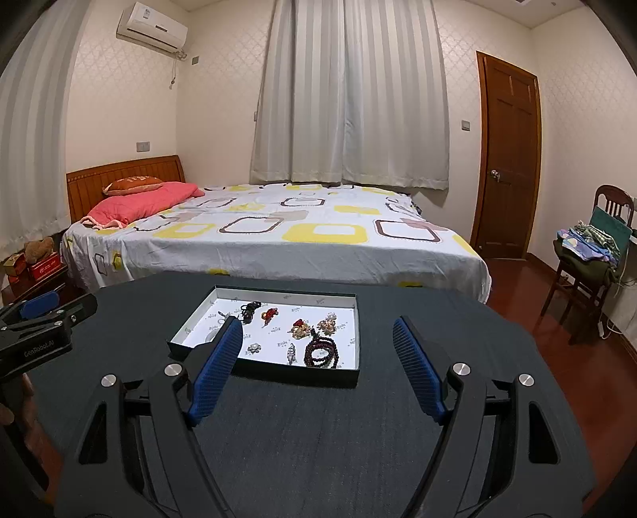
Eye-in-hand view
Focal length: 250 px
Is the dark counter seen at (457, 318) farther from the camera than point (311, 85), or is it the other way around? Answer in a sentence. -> Of the two, the dark counter seen at (457, 318) and point (311, 85), the farther is point (311, 85).
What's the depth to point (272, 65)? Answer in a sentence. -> From where the picture was taken, point (272, 65) is about 1.58 m away.
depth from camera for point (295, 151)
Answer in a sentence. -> Measured from the camera, point (295, 151) is 1.85 m away.
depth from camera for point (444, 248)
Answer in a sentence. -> The range from the camera to point (444, 248) is 0.66 m.
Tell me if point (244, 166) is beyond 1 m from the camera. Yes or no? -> Yes
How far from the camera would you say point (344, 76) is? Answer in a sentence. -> The camera sees point (344, 76) at a depth of 1.57 m.
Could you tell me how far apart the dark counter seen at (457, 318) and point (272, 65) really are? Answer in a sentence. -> The distance of the dark counter seen at (457, 318) from point (272, 65) is about 2.19 m.
